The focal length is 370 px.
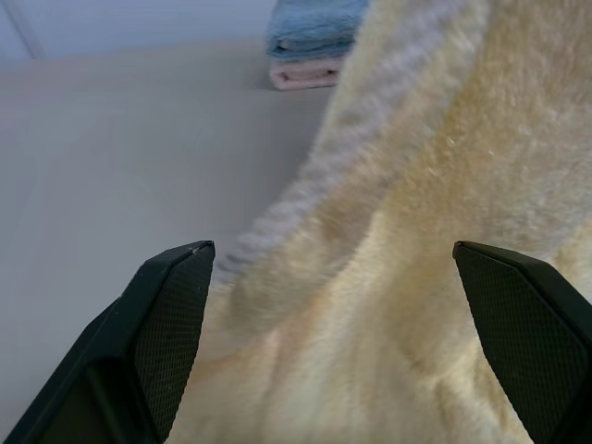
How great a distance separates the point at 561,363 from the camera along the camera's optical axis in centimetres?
6.4

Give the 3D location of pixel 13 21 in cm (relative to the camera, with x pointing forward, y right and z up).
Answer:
(63.2, -50.5, 35.9)

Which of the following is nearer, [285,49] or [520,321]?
[520,321]

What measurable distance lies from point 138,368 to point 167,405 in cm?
1.5

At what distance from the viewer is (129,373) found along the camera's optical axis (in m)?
0.06

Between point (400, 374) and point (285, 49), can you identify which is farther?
point (285, 49)

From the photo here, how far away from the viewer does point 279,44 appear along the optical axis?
0.33 metres

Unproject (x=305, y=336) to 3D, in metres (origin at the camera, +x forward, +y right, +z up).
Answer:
(0.147, 0.003, -0.046)

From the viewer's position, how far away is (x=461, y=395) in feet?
0.41

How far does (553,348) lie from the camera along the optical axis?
6.6cm

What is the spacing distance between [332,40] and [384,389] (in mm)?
301

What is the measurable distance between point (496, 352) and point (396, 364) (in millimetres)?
59

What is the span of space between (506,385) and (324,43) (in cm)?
32.4

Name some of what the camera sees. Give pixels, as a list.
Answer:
- towel (416, 278)

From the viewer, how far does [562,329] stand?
2.49 inches

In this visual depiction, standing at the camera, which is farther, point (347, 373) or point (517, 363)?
point (347, 373)

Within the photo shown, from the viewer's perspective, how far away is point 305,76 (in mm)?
359

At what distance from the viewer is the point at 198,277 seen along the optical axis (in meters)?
0.09
